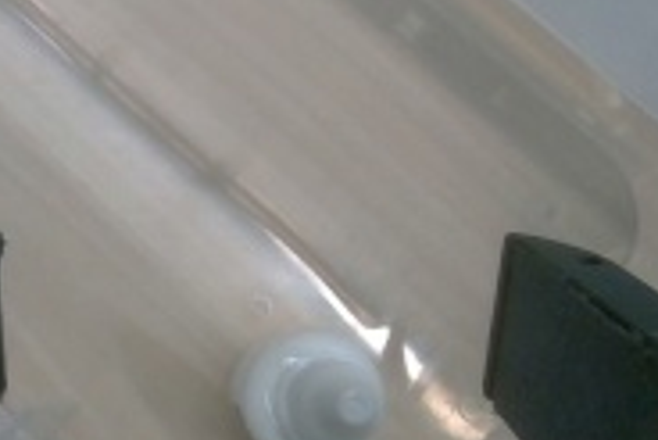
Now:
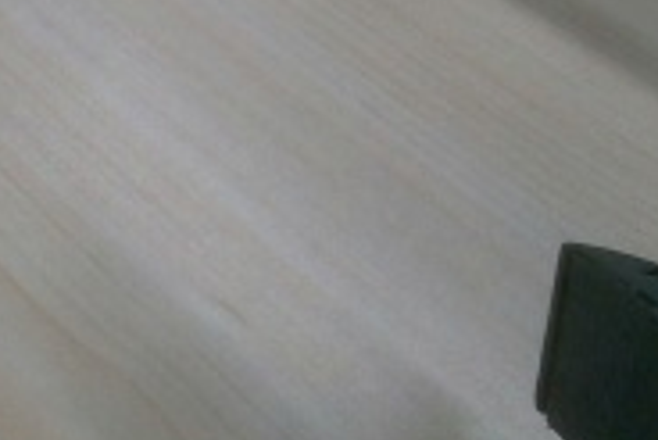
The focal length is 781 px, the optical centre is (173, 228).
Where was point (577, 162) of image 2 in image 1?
out of view
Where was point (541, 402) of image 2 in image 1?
on the gripper
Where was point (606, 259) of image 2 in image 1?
on the gripper
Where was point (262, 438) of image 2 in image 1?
out of view
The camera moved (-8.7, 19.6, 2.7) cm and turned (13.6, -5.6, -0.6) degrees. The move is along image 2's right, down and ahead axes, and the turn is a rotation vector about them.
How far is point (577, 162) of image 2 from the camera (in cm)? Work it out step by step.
In image 1: out of view, so can't triangulate
Depth: about 14.0 cm
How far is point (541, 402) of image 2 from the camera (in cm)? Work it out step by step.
In image 1: it moves with the camera, so can't triangulate
Depth: about 11.0 cm
